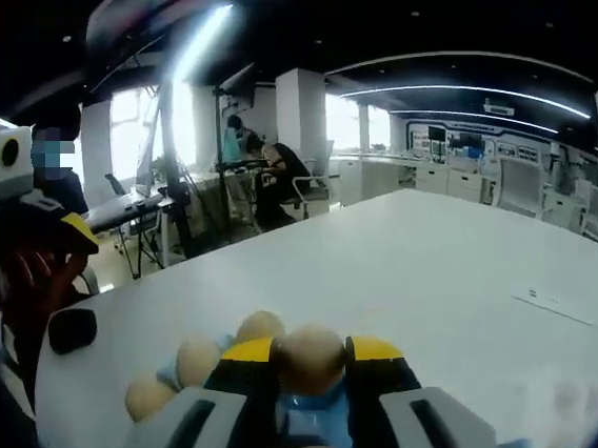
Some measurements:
Measured from the camera, the point at (x=168, y=240) is 5.2 ft away.
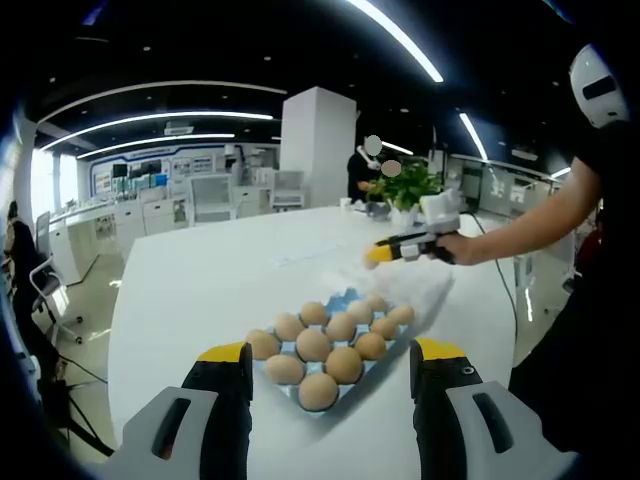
Measured from the camera, the point at (x=205, y=368) is 0.2 ft away.
